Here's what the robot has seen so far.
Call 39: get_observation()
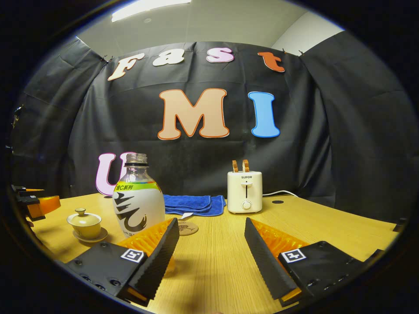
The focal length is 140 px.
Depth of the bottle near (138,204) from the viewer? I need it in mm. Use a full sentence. The camera sees the bottle near (138,204) at a depth of 128 millimetres.
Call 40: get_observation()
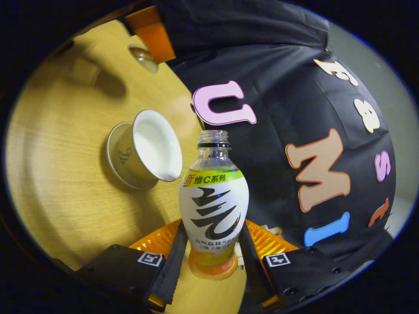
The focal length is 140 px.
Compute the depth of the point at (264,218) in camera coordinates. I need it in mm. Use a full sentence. The picture puts the point at (264,218) at a depth of 582 millimetres.
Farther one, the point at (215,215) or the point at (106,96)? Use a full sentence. In this photo, of the point at (215,215) and the point at (106,96), the more distant one is the point at (106,96).
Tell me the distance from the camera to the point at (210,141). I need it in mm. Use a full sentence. The distance between the camera and the point at (210,141) comes out to 116 millimetres.
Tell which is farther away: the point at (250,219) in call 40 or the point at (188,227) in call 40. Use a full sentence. Of the point at (250,219) in call 40 and the point at (188,227) in call 40, the one sitting further away is the point at (250,219) in call 40.
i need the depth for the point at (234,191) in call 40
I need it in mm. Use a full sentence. The point at (234,191) in call 40 sits 100 millimetres from the camera.
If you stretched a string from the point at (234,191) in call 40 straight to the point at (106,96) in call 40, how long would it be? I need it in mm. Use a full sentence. From the point at (234,191) in call 40 to the point at (106,96) in call 40 it is 220 millimetres.
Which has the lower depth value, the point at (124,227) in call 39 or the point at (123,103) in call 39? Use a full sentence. The nearer to the camera, of the point at (124,227) in call 39 and the point at (123,103) in call 39, is the point at (124,227) in call 39.
